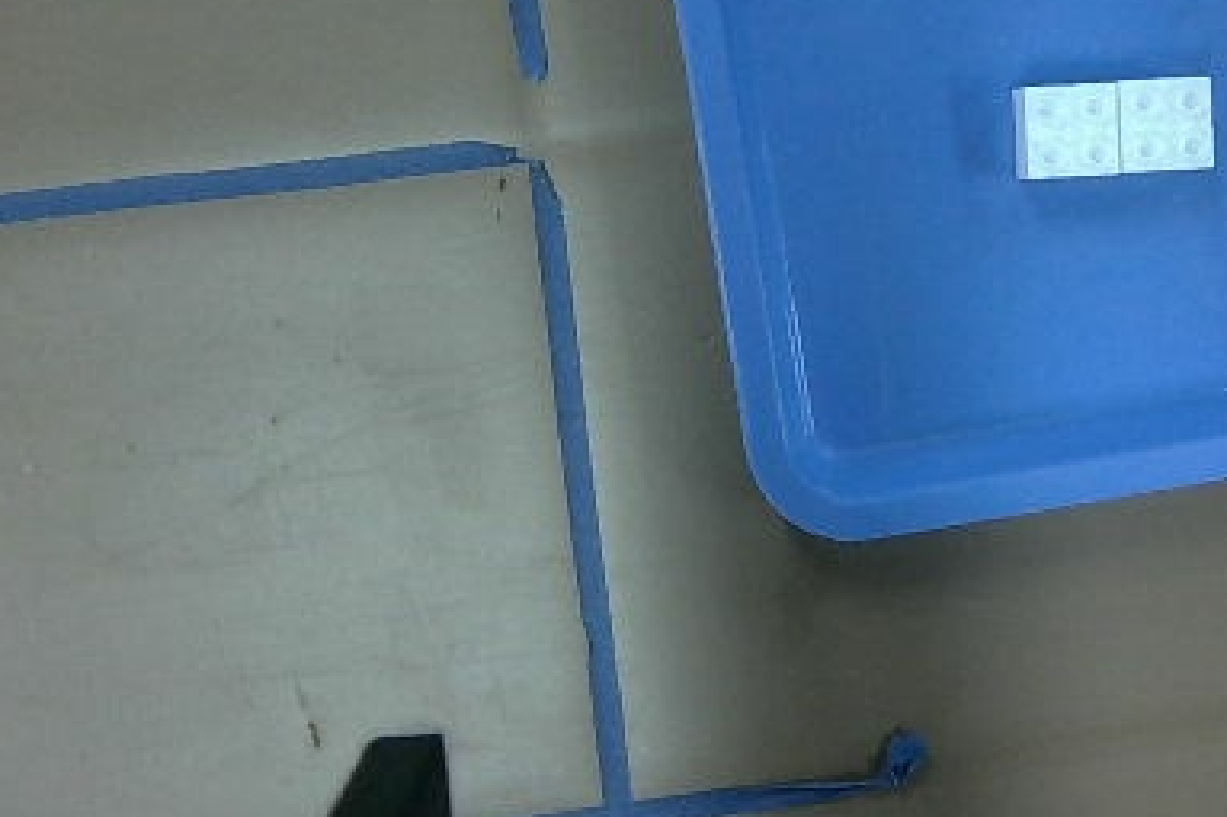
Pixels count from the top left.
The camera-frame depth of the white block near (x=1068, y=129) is 51.2 cm.
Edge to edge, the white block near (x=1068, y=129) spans 3.6 cm.
